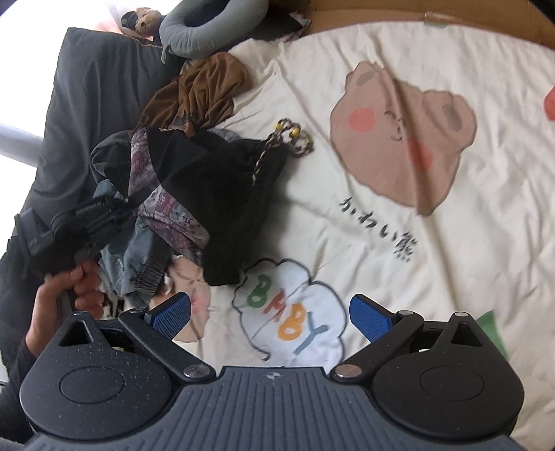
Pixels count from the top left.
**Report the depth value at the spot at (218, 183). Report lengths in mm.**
About 340 mm.

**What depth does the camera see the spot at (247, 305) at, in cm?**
33.8 cm or so.

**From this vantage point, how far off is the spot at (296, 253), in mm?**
It's roughly 306 mm from the lens.

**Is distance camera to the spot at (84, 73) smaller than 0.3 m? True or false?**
false

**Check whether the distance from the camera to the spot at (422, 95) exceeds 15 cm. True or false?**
true

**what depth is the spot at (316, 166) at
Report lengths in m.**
Depth: 0.314 m.

